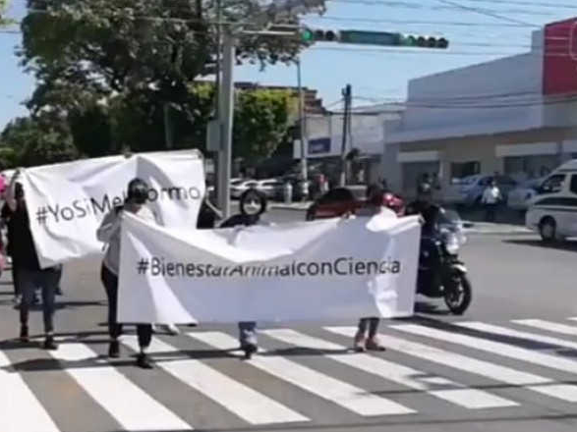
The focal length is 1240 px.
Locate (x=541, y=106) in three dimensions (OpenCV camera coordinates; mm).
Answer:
(11048, -4793, 54244)

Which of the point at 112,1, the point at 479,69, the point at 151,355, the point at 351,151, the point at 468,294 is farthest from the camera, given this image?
the point at 351,151

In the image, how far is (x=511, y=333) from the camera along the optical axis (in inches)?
594

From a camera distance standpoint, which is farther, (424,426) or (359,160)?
(359,160)

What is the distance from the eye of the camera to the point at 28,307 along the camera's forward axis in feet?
46.0

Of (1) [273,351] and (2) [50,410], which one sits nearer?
(2) [50,410]

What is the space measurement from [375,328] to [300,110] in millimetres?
64825

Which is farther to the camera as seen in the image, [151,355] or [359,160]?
[359,160]

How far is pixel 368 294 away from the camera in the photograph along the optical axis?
13395mm

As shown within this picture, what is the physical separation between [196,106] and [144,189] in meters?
43.2

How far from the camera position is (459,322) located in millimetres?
16115

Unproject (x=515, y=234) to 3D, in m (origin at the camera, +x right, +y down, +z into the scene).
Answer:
(7.23, 0.58, 39.41)

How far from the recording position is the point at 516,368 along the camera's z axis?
12.1 metres

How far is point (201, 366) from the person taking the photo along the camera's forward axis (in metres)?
12.1

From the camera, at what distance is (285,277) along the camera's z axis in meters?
13.2

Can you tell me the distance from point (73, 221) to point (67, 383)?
3713 mm

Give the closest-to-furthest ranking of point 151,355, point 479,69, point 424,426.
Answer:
1. point 424,426
2. point 151,355
3. point 479,69

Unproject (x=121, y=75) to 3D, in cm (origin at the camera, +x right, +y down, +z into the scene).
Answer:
(-746, -630, 5568)

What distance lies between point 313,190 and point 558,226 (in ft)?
125

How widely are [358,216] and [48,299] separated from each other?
3472 millimetres

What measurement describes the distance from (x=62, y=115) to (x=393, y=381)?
191ft

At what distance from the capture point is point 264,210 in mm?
13510

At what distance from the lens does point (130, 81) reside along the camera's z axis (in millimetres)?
54978
